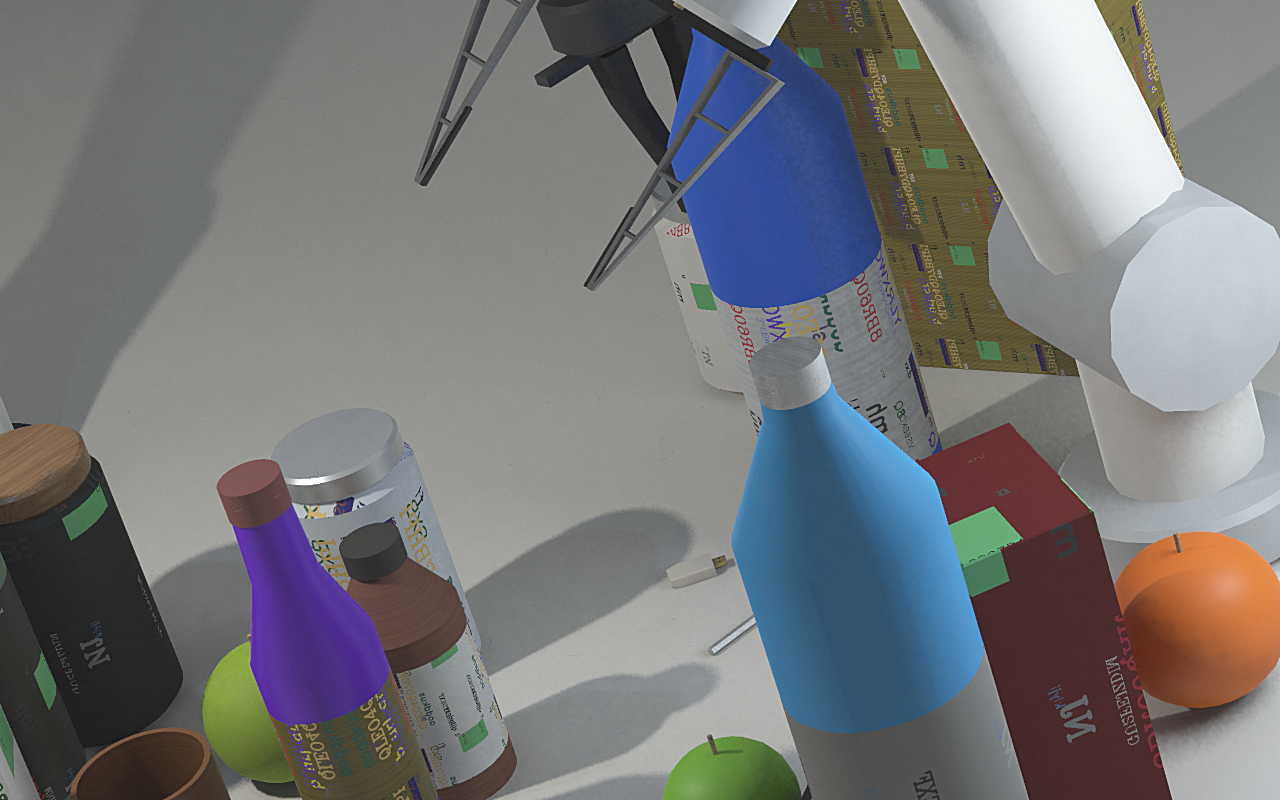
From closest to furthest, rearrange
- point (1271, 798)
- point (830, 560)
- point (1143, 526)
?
point (830, 560), point (1271, 798), point (1143, 526)

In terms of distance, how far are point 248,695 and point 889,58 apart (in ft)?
1.521

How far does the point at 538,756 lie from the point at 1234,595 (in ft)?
1.206

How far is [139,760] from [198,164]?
0.808 metres

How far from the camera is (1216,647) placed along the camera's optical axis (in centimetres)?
199.3

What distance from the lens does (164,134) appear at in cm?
292.6

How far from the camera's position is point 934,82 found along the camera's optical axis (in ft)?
7.423

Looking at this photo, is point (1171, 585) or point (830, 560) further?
point (1171, 585)

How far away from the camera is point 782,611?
5.905 ft

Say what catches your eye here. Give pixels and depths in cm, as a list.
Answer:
- plug (695, 570): 225.4 cm
- bottle (431, 664): 210.0 cm

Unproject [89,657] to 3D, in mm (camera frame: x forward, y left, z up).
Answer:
(2251, 280, -131)

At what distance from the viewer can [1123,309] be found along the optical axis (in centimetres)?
204.3

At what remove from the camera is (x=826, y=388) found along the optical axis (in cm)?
177.9

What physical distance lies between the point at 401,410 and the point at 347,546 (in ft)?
1.343

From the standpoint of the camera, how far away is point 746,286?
84.72 inches

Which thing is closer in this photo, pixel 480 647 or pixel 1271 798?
pixel 1271 798

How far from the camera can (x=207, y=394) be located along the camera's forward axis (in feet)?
8.490

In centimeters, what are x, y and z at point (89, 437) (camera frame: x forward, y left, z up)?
(258.3, 32.1, -2.2)
